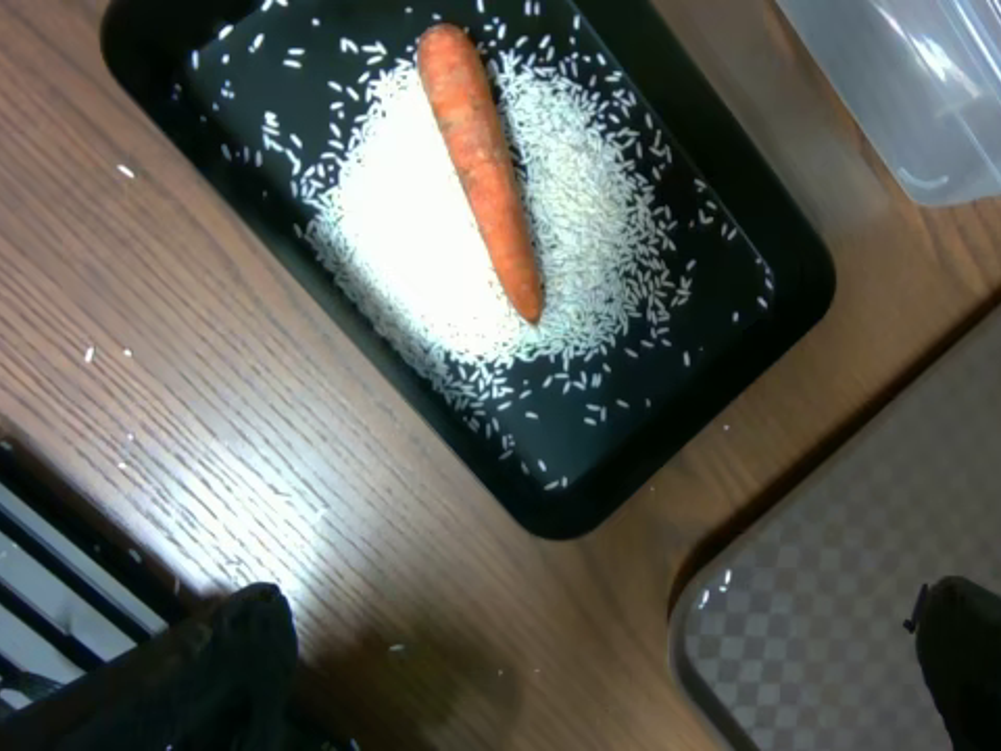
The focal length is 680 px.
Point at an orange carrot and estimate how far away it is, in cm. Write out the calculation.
Pixel: (455, 82)
Edge pixels: (462, 182), (511, 165)
Span in pixels = √((511 − 462)² + (182 − 165)²) = 52 px
Real span ≈ 2.2 cm
Distance from the camera = focal length × real span ÷ span in pixels = 680 × 2.2 ÷ 52 = 28.8 cm
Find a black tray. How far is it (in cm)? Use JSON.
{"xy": [770, 261], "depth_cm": 34.2}
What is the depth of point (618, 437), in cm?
33.1
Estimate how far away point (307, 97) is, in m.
0.289
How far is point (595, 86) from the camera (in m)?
0.319
